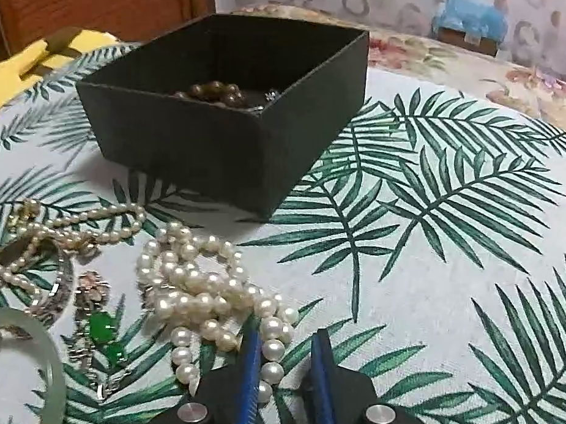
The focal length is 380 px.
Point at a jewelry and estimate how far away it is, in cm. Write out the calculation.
Location: (187, 298)
Edge pixels: (170, 356), (248, 281)
Size in pixels = √((248 − 170)² + (356 − 281)²) = 108 px
Physical size ≈ 4.1 cm
Distance = focal length × physical size ÷ size in pixels = 380 × 4.1 ÷ 108 = 14.4 cm
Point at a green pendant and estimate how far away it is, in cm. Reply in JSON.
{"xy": [102, 325], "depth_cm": 13.9}
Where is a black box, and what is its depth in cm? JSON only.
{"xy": [238, 156], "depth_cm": 15.5}
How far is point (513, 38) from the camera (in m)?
1.472
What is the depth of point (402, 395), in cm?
12.1
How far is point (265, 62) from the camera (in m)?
0.247
